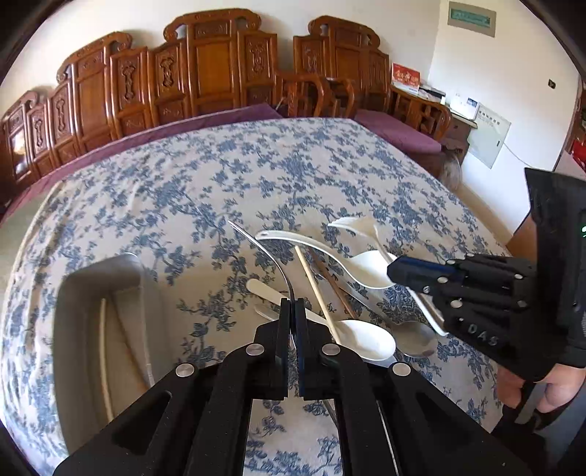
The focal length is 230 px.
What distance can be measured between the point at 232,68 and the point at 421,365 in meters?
1.345

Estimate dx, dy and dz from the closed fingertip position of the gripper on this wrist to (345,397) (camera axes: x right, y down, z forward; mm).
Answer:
(16, 10, -74)

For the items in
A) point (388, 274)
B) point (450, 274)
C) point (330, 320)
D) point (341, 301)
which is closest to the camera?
point (450, 274)

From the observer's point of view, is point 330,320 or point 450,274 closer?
point 450,274

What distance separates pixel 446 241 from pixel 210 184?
39.6cm

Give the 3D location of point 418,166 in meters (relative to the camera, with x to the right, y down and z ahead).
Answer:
(0.310, -0.205, 0.467)

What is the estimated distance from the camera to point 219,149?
1.419 feet

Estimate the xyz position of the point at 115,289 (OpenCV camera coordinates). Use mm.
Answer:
(-201, 46, 194)

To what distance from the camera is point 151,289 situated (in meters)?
0.177

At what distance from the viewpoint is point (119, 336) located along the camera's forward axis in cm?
17.0

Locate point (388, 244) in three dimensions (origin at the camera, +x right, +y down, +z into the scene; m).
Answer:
(0.128, -0.007, 0.284)

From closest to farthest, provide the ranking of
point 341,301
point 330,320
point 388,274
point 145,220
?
point 388,274 < point 330,320 < point 341,301 < point 145,220

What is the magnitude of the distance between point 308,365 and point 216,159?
423 millimetres

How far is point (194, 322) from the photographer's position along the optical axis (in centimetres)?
19.7

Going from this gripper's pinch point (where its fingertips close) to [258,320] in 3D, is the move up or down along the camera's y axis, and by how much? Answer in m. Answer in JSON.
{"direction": "down", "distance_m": 0.033}

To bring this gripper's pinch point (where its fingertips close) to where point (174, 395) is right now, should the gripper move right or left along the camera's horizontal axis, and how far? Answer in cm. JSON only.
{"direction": "left", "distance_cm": 3.6}

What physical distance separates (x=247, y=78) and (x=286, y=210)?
1.081 meters

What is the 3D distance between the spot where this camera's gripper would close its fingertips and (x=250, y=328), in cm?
8.8

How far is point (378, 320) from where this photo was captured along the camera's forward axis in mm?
212

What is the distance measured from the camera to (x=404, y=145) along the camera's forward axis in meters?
0.848

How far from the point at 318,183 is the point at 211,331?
277mm

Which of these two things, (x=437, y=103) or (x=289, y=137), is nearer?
(x=289, y=137)

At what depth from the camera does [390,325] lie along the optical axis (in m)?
0.208

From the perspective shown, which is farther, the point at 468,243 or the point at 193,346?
the point at 468,243

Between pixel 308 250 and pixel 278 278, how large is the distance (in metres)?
0.053

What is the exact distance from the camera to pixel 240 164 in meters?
0.390

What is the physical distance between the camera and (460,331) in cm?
9.5
